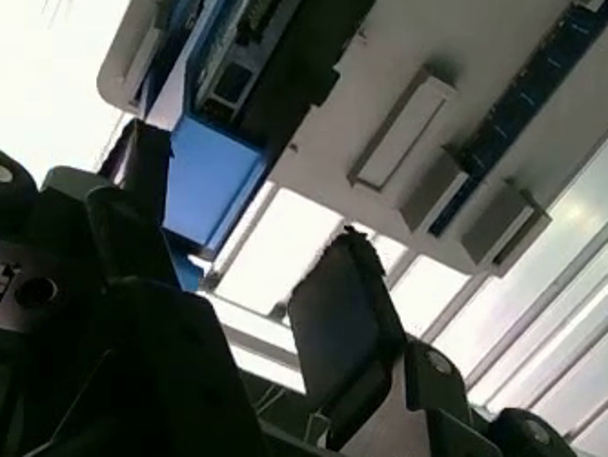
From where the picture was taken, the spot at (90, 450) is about 7.3 centimetres away.
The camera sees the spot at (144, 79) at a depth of 28.3 centimetres.
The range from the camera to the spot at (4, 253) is 9.2 centimetres.
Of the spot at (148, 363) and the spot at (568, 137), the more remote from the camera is the spot at (568, 137).
